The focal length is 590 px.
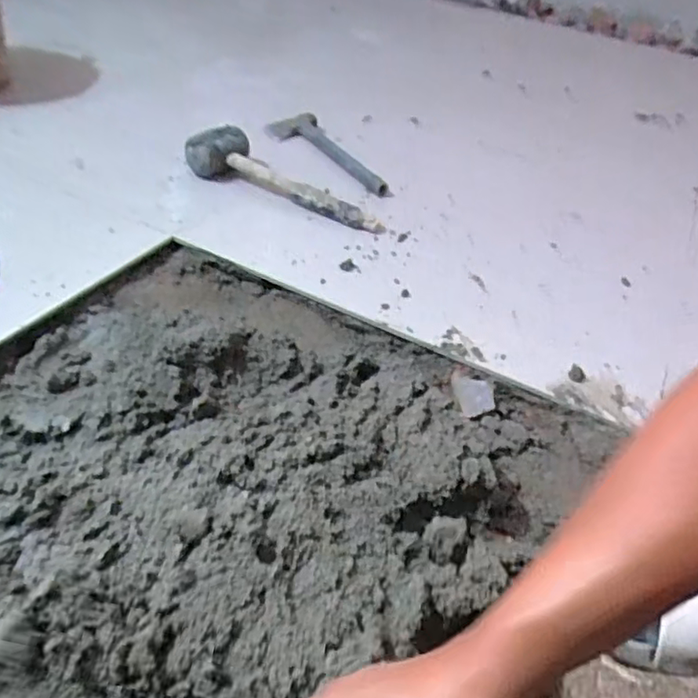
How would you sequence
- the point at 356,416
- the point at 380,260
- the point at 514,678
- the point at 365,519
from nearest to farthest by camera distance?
the point at 514,678
the point at 365,519
the point at 356,416
the point at 380,260

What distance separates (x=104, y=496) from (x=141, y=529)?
5.1cm

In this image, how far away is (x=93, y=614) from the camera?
38.0cm

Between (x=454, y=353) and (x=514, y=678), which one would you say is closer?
(x=514, y=678)

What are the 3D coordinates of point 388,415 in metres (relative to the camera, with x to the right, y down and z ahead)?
(0.037, 0.062, 0.549)

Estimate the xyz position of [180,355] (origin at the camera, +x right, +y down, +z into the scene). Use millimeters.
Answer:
(-165, 7, 577)

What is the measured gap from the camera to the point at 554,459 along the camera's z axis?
1.867 feet

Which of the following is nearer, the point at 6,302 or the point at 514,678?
the point at 514,678

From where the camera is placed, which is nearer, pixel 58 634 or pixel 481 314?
pixel 58 634

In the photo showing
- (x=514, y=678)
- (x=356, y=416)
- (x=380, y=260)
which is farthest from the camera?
(x=380, y=260)

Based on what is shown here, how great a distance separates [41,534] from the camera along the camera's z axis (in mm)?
445

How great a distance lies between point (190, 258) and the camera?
0.749 metres

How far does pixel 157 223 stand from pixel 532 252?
510 mm

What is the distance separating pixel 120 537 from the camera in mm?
450

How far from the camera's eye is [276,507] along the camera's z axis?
0.460 meters

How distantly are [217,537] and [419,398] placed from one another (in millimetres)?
226

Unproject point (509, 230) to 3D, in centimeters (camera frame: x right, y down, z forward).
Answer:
(23.6, -17.5, 86.8)

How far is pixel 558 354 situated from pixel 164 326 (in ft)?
1.419

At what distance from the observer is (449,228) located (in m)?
0.860

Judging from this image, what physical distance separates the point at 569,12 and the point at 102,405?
7.411 feet

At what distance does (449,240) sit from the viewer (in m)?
0.829

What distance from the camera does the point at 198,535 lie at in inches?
17.08

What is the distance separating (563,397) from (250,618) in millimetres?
382
